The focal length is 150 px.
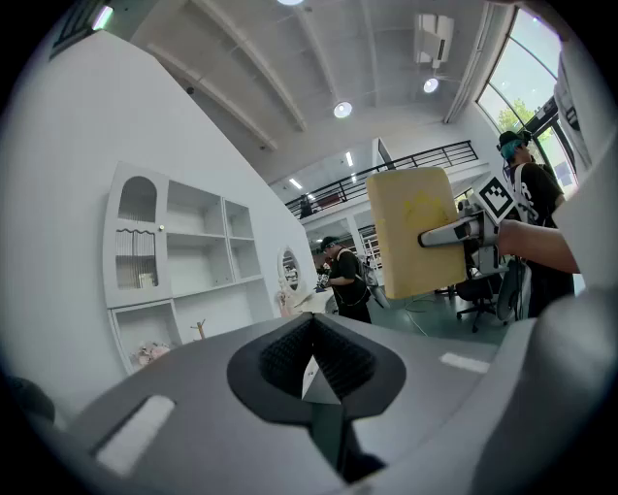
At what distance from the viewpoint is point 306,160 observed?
14.409 feet

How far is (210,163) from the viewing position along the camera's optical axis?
1092 millimetres

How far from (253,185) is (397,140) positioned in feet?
15.994

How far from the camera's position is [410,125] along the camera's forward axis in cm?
340.9

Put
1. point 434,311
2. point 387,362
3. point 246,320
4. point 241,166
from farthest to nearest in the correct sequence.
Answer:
point 434,311 → point 241,166 → point 246,320 → point 387,362

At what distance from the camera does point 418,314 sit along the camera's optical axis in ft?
6.497

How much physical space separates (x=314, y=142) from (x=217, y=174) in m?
4.019

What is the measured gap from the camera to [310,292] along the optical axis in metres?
2.149

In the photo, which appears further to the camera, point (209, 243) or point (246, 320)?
point (246, 320)

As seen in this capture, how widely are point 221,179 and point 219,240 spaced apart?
73.2 cm

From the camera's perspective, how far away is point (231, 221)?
1.255 metres

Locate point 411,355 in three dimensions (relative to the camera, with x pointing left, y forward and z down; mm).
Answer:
(-47, 49, 50)

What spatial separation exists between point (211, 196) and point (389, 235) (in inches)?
42.67

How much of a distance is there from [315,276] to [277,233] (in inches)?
53.77

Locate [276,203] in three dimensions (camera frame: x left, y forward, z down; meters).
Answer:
(0.541, 2.313, -0.726)

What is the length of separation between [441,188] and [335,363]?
1.025ft

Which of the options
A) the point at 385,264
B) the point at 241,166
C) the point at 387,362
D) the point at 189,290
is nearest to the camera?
the point at 387,362

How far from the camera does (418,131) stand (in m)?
3.364

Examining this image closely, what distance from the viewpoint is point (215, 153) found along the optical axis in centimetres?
119.2

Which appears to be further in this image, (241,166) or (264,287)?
(241,166)

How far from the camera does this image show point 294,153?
4.265 m

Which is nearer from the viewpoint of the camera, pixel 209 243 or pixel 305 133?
pixel 209 243

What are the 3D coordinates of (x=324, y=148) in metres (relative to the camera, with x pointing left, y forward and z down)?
(-0.492, 4.135, -3.147)
